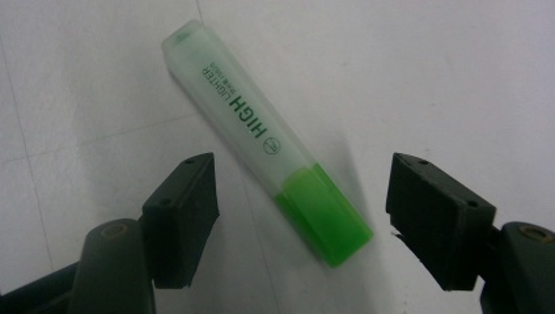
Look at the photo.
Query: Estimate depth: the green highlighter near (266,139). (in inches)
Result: Approximately 4.6 in.
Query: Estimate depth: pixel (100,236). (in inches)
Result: Approximately 2.5 in.
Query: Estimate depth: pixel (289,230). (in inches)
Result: Approximately 5.1 in.
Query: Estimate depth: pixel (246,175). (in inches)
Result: Approximately 5.1 in.
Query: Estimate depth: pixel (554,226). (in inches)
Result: Approximately 5.2 in.
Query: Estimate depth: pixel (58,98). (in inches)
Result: Approximately 5.1 in.
